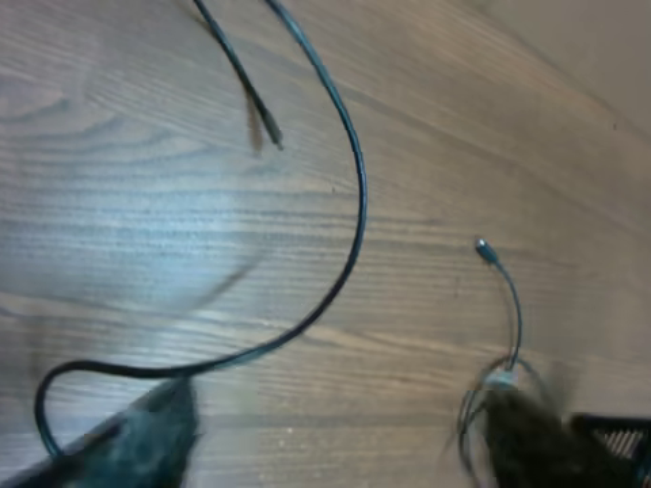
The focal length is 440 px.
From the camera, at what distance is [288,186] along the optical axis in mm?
359

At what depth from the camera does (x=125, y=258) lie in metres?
0.294

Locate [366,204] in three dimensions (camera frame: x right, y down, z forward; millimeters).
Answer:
(38, -36, 399)

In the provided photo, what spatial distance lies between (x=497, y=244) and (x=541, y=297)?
0.350 ft

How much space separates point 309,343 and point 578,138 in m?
0.490

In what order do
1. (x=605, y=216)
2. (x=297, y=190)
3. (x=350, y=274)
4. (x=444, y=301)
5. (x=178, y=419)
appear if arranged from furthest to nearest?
(x=605, y=216) > (x=444, y=301) > (x=350, y=274) > (x=297, y=190) > (x=178, y=419)

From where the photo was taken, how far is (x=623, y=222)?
0.656 metres

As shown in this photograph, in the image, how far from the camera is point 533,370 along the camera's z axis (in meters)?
0.521

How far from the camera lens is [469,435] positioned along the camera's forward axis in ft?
1.507

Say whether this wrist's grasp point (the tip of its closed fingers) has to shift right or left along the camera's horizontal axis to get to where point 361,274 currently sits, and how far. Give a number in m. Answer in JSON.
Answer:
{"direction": "right", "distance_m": 0.029}

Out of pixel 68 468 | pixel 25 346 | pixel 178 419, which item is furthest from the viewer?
pixel 25 346

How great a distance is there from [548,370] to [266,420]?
1.249 ft

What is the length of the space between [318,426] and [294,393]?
0.122 ft

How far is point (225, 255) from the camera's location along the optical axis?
329 millimetres

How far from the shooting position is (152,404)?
0.078 metres

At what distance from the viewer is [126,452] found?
0.068 metres

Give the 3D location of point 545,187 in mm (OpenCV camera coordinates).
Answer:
(282, -72, 549)

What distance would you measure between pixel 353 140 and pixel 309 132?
0.143 feet

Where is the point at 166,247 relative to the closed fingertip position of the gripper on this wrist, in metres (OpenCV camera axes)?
(-0.113, -0.032, 0.213)

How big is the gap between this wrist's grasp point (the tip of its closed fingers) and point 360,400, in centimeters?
31.1

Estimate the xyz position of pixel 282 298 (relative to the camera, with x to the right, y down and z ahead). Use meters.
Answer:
(-0.033, 0.044, 0.352)

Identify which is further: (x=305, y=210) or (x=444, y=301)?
(x=444, y=301)

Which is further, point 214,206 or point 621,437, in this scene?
point 621,437

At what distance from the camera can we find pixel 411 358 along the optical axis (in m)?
0.420

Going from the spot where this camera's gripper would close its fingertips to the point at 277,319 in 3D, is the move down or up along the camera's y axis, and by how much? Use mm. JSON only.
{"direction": "down", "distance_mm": 25}

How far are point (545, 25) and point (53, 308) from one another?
1.869 ft
